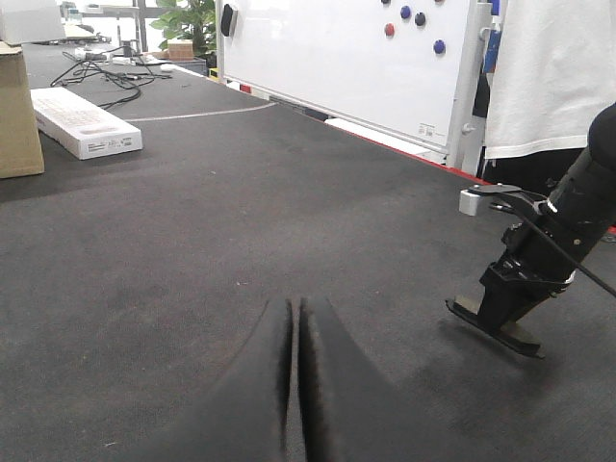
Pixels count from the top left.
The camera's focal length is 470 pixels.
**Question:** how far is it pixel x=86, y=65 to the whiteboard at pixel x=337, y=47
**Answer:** It comes to 124.1 cm.

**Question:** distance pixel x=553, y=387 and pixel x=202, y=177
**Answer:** roughly 70.0 cm

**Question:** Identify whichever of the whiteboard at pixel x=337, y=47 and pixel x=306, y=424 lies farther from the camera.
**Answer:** The whiteboard at pixel x=337, y=47 is more distant.

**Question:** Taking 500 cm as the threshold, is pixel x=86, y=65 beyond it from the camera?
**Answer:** Nope.

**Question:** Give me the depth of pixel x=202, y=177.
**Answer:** Looks like 95.9 cm.

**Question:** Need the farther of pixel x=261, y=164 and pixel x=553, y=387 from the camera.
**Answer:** That's pixel x=261, y=164.

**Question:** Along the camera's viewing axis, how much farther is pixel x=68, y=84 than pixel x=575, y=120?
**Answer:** 88.3 cm farther.

